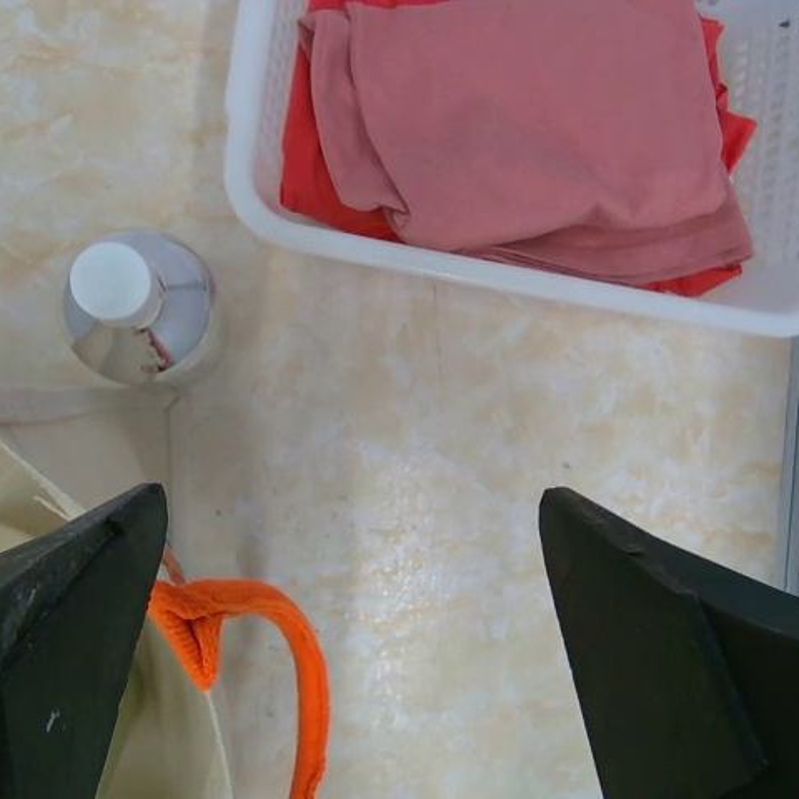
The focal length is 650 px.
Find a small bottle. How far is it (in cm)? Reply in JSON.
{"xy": [138, 303], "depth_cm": 25.2}
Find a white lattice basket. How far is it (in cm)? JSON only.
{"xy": [796, 57], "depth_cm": 40.2}
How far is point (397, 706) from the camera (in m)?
0.430
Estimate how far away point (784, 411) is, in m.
0.479
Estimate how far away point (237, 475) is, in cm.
41.8
